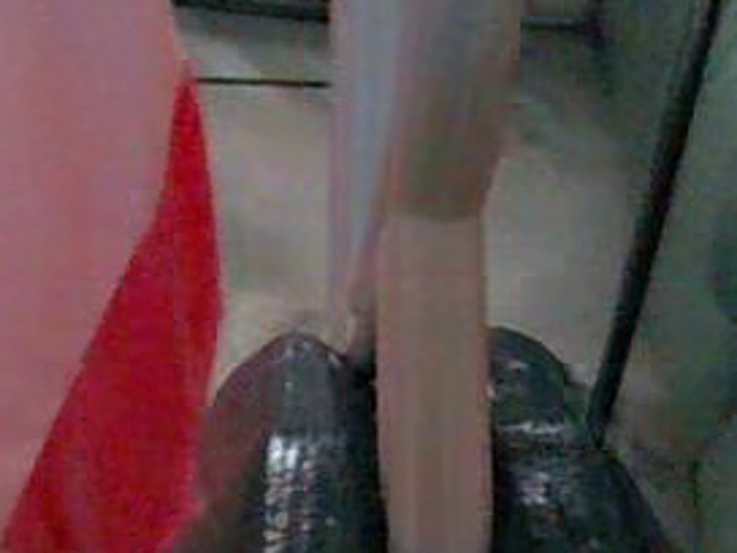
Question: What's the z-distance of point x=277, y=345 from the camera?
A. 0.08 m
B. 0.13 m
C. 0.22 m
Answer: A

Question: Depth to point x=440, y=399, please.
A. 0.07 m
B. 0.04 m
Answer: A

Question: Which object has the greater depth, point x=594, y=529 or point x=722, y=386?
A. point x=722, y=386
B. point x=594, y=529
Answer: A

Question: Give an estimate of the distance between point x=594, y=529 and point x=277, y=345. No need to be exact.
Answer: 0.03 m

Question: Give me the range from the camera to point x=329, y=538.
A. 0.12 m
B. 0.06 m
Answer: B

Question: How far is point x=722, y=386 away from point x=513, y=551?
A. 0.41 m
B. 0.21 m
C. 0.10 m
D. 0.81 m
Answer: D

